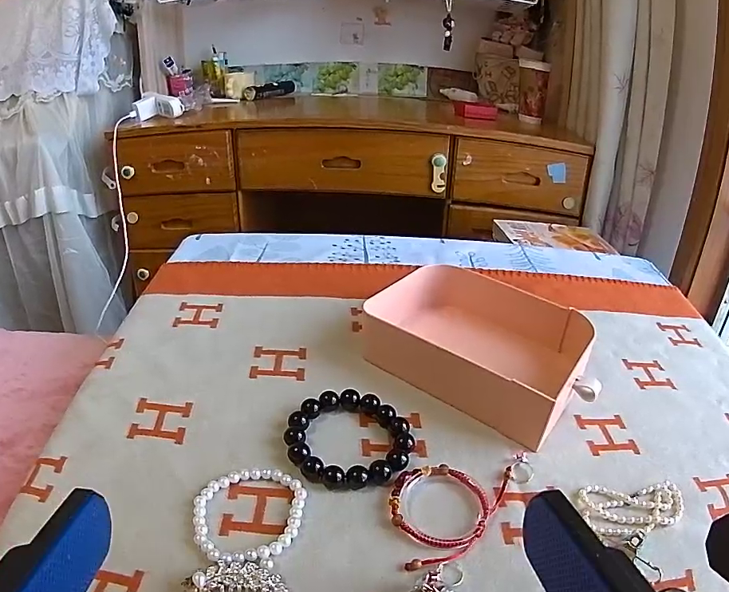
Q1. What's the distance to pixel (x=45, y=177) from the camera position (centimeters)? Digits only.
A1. 103.0

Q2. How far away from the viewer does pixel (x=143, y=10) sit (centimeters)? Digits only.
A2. 110.7

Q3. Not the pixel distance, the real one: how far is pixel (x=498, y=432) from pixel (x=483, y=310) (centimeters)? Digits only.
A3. 14.3

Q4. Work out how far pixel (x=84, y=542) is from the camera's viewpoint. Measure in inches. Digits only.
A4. 3.2

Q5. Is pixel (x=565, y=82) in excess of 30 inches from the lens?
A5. yes

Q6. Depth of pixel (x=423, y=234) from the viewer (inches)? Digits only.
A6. 50.2

